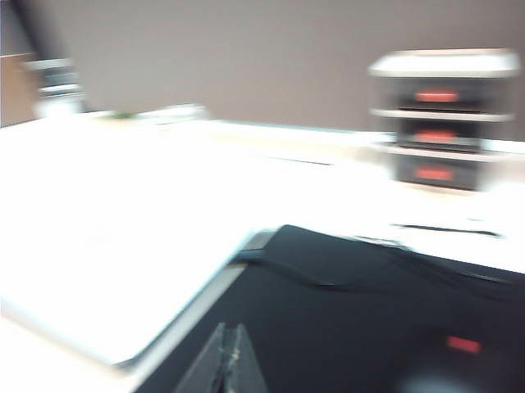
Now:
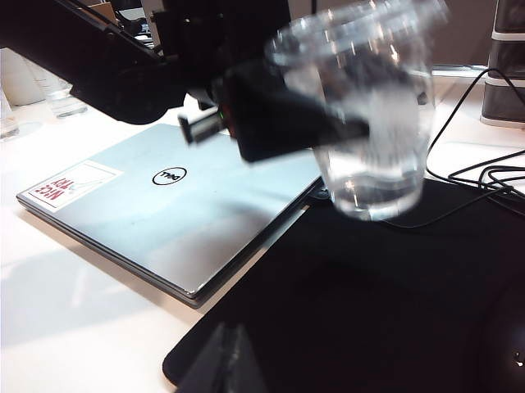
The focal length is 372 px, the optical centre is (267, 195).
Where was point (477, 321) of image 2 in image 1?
[387, 375]
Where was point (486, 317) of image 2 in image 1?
[395, 370]
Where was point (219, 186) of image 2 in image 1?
[151, 245]
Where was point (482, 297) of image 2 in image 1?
[392, 351]
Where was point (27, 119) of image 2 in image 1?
out of view
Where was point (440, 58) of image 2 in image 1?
[359, 124]
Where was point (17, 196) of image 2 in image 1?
out of view
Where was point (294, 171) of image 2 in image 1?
[226, 230]
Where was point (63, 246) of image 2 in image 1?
out of view
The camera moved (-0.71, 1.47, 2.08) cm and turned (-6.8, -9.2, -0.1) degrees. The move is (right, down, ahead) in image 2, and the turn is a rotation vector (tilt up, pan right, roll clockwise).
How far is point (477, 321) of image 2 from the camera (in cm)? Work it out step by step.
In image 1: (387, 375)
Lens distortion: small
Corrected for the turn = (387, 375) rotated by (6.8, 9.2, 0.1) degrees = (449, 333)
Parallax in x = 449 - 477 = -28 px
Pixels from centre = 449 - 267 = 182 px
Depth = (focal length * move right - pixels from centre * move ahead) / parallax = (372 * (-0.71) - 182 * 2.08) / (-28) = (-264.12 - 378.56) / (-28) = -642.68 / (-28) = 23.0 cm
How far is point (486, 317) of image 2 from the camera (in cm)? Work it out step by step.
In image 1: (395, 370)
Lens distortion: small
Corrected for the turn = (395, 370) rotated by (6.8, 9.2, 0.1) degrees = (458, 329)
Parallax in x = 458 - 486 = -28 px
Pixels from centre = 458 - 267 = 191 px
Depth = (focal length * move right - pixels from centre * move ahead) / parallax = (372 * (-0.71) - 191 * 2.08) / (-28) = (-264.12 - 397.28) / (-28) = -661.4 / (-28) = 23.6 cm
